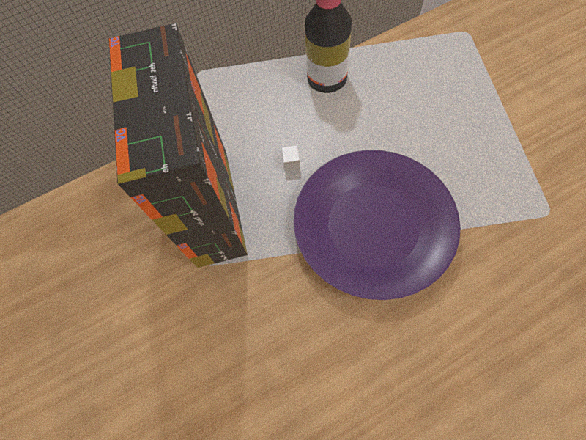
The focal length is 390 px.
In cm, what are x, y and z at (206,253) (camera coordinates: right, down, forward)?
(-9.7, 3.8, 44.0)

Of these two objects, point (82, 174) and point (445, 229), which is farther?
point (82, 174)

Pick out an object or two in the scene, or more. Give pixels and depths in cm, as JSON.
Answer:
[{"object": "box", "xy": [172, 146], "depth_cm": 29.7}, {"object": "block", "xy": [291, 158], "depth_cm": 50.5}, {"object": "plate", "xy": [376, 224], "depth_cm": 47.7}]

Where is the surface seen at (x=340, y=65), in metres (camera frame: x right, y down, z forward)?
(0.066, -0.211, 0.533)

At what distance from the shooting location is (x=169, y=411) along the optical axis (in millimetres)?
410

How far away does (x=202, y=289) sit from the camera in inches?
18.23

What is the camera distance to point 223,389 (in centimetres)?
41.5

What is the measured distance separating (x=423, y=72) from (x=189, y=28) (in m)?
0.521

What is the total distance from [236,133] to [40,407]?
40.2cm

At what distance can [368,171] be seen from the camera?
50.2 centimetres

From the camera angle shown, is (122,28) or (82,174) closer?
(122,28)

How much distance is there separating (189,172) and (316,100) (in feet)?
1.073

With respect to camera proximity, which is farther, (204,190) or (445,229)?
(445,229)

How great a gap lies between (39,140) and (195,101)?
0.705 meters

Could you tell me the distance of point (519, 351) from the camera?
0.412 meters

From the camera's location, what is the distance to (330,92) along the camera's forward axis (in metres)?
0.572

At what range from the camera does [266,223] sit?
49.3 cm

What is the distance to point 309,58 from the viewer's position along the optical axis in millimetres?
532
